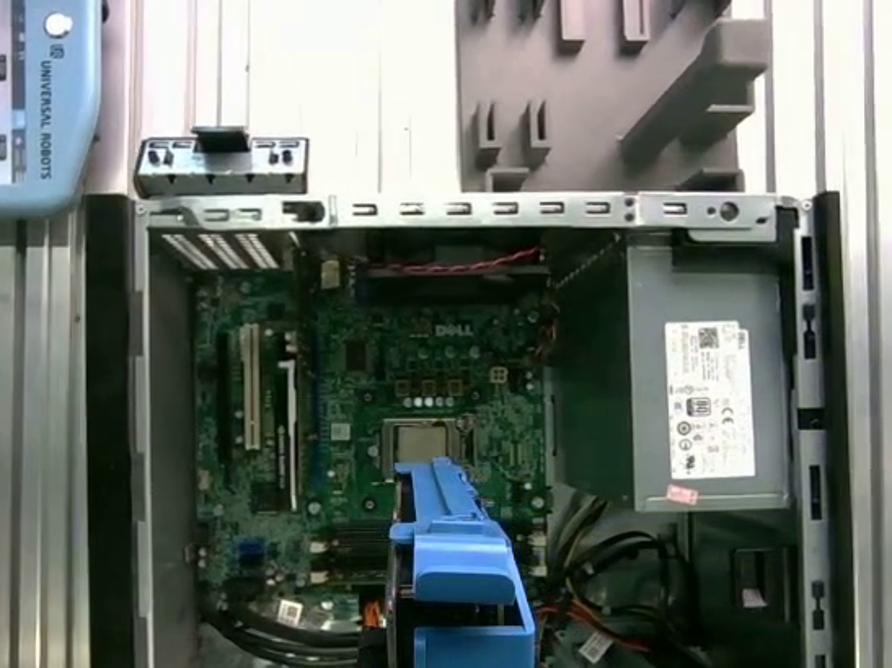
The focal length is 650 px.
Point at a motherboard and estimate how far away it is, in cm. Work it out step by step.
Position in the image: (331, 382)
Edge pixels: (197, 431), (543, 422)
Apparent size = √((543 - 197)² + (431 - 422)²) = 346 px
Physical size ≈ 24.2 cm
Distance from the camera = focal length × physical size / apparent size = 650 × 24.2 / 346 = 45.5 cm
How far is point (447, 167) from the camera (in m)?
0.473
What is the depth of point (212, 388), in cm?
44.7
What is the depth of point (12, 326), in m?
0.461
